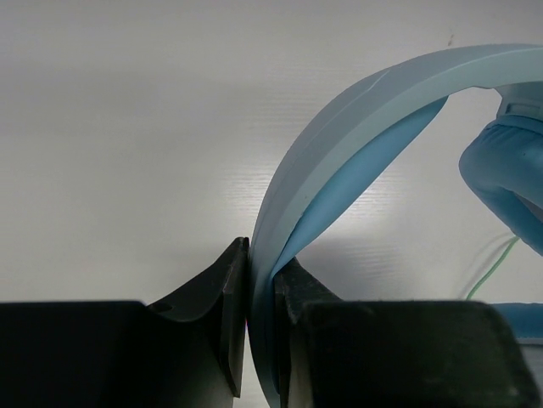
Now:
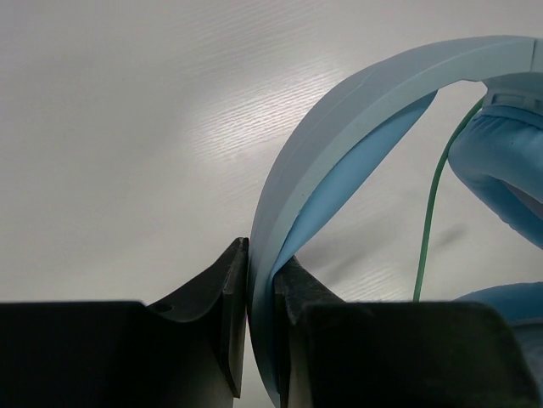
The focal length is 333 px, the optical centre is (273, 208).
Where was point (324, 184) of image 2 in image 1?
moved
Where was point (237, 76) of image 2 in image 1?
hidden
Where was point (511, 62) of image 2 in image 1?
moved
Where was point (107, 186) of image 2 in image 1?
[194, 224]
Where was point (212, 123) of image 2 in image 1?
hidden
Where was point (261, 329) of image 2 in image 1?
on the gripper
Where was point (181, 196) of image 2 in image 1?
hidden
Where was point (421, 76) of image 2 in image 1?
moved
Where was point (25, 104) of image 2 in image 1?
[152, 118]
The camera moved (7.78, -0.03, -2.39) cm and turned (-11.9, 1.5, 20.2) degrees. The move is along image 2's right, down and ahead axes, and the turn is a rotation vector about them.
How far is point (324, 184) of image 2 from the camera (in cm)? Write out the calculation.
In image 1: it moved, so can't triangulate
Depth ≈ 10.4 cm
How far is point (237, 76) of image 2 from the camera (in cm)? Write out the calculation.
In image 1: hidden, so can't triangulate
Depth ≈ 33.6 cm
